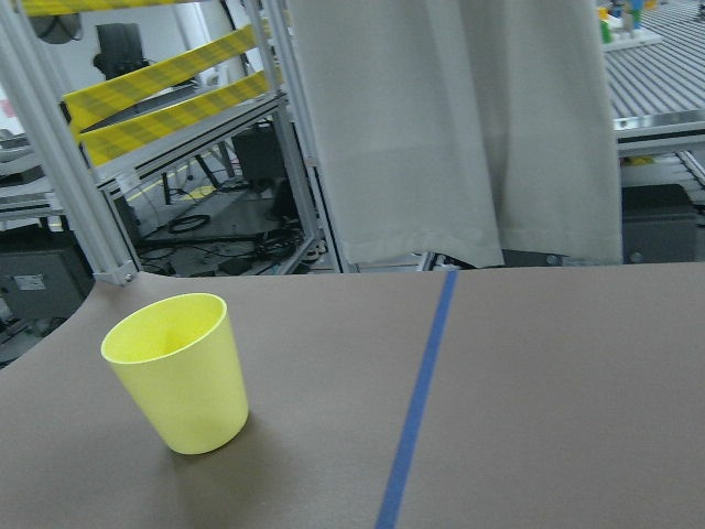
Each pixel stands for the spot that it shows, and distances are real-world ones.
| d(the point at [540, 481], the point at [247, 356]) | 26.2 centimeters |
| the point at [506, 321] depth value | 40.7 centimeters |
| farther one between the point at [77, 497] and the point at [247, 356] | the point at [247, 356] |
| deeper object, the point at [173, 444] vs the point at [540, 481] | the point at [173, 444] |
| the point at [452, 506]/the point at [130, 413] closer to camera | the point at [452, 506] |
| dist the point at [452, 506] to the point at [506, 321] | 17.6 centimeters |
| estimated 3D distance, the point at [77, 497] to the point at [173, 444] | 6.8 centimeters |
